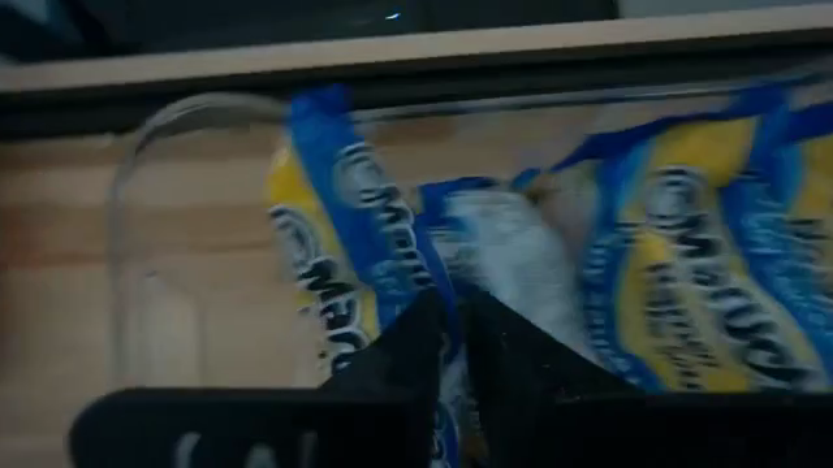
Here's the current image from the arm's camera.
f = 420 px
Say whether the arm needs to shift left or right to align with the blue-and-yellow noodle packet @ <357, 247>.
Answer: left
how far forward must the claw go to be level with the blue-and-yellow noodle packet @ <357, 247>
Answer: roughly 2.6 cm
